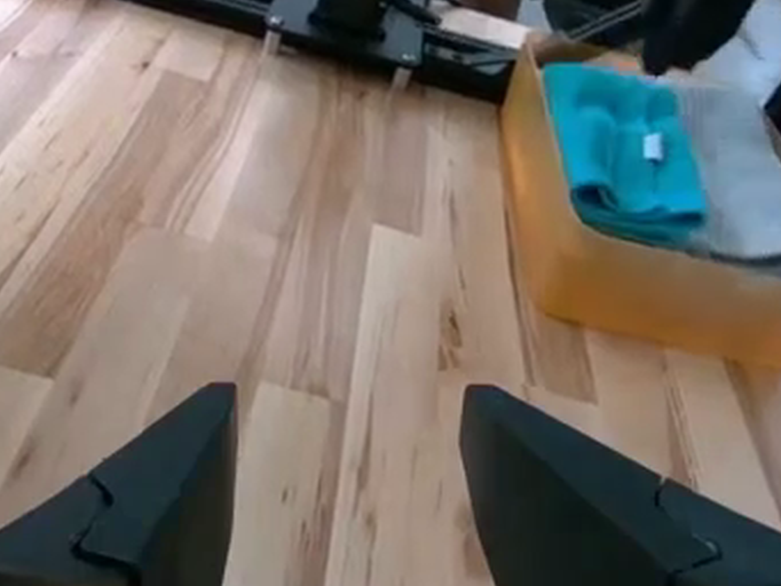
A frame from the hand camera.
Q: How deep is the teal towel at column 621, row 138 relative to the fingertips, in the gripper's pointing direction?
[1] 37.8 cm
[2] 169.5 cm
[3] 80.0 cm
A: 1
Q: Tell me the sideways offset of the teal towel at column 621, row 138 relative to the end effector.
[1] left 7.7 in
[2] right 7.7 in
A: 2
